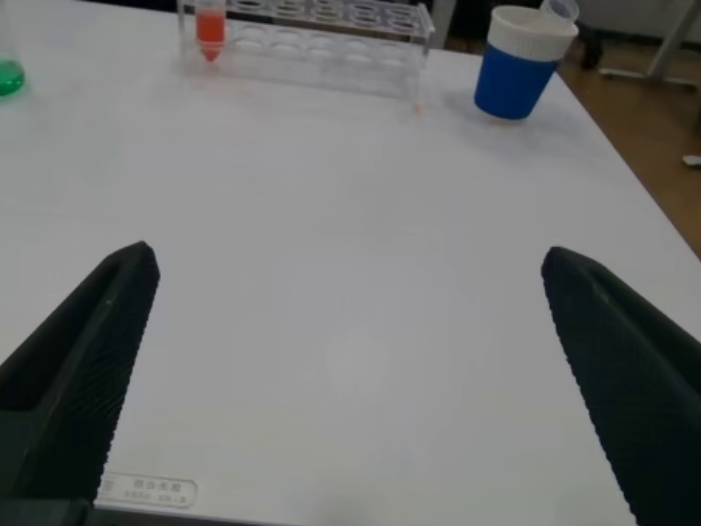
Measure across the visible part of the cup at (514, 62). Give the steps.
Actual size ≈ 6.5 cm
Edge pixels: (484, 56), (553, 71)
Apparent size = sqrt((553 - 484)^2 + (71 - 56)^2) = 71 px
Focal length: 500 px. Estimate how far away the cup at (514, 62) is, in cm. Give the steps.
Depth = focal length * actual size / apparent size = 500 * 6.5 / 71 = 45.8 cm
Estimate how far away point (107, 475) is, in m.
0.217
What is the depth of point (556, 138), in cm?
49.4
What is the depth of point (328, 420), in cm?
24.9
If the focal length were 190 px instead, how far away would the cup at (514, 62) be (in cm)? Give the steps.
Depth = focal length * actual size / apparent size = 190 * 6.5 / 71 = 17.4 cm
